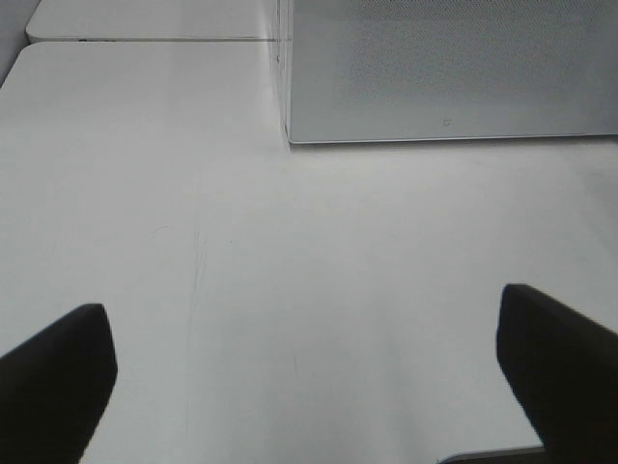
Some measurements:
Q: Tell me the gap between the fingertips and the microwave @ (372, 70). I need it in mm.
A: 382 mm.
